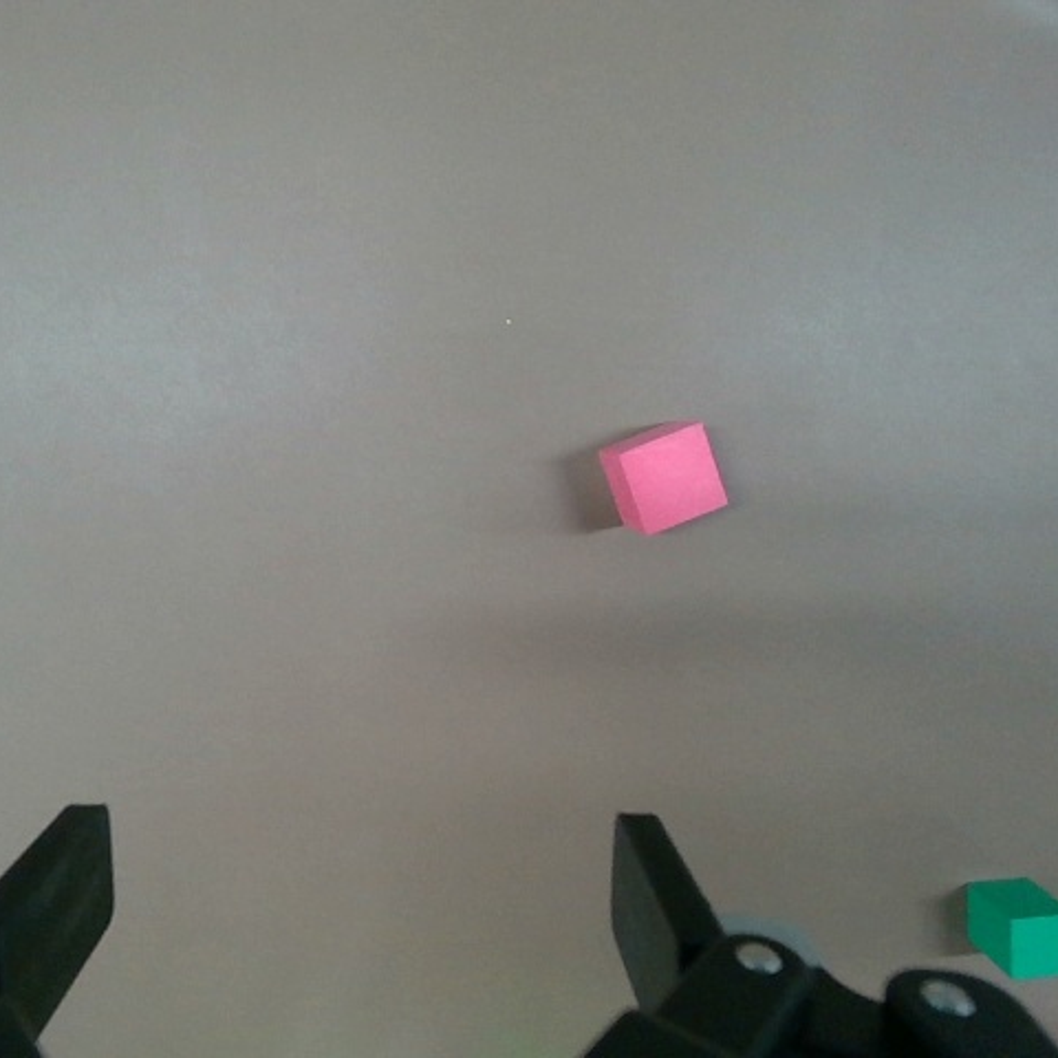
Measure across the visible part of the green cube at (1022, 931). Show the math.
Actual size ≈ 7.4 cm
Endpoints: (1022, 878), (1022, 977)
Size in pixels = 977 - 878 = 99 px
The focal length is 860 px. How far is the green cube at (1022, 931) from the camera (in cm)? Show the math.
Distance = focal length × actual size / size in pixels = 860 × 7.4 / 99 = 64.3 cm
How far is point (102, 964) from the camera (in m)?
0.681
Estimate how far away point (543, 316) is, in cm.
60.9
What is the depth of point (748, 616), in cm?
64.3
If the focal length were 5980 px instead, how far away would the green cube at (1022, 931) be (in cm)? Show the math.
Distance = focal length × actual size / size in pixels = 5980 × 7.4 / 99 = 447.0 cm
